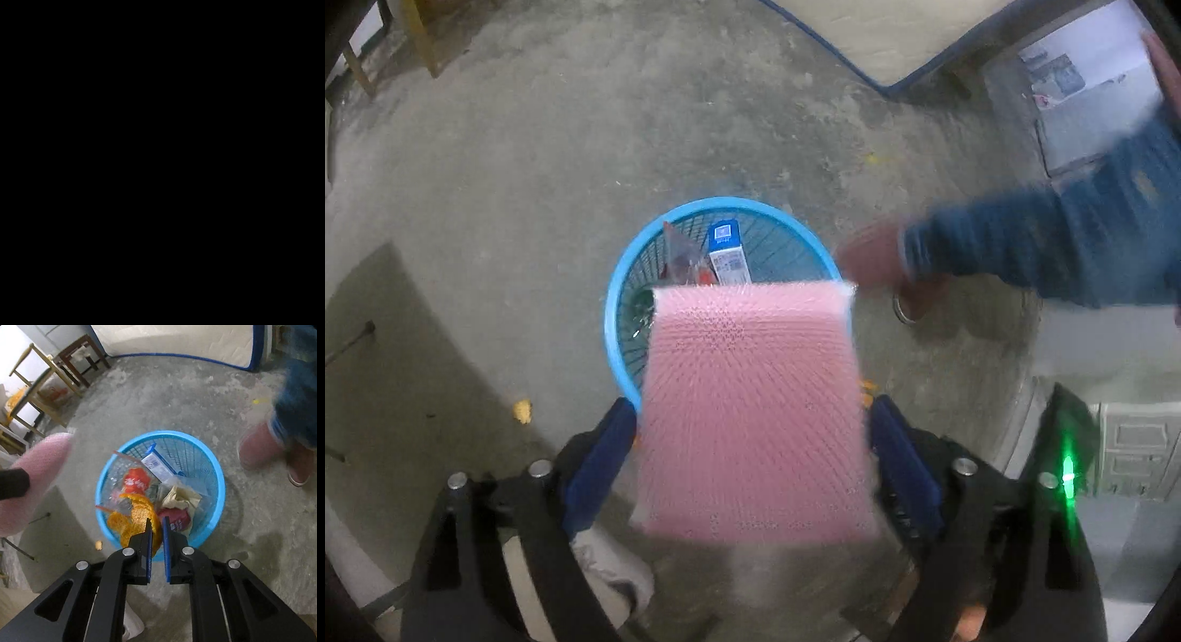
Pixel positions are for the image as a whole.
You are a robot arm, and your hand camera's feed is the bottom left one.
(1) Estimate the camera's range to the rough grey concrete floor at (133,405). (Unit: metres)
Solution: Approximately 0.673 m.
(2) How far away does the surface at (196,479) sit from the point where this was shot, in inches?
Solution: Approximately 12.6 in.
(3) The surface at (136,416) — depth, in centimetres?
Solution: Approximately 63.5 cm.
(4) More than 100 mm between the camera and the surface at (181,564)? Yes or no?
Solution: No.
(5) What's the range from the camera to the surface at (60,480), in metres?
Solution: Approximately 0.680 m.
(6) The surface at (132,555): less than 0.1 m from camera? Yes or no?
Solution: Yes.
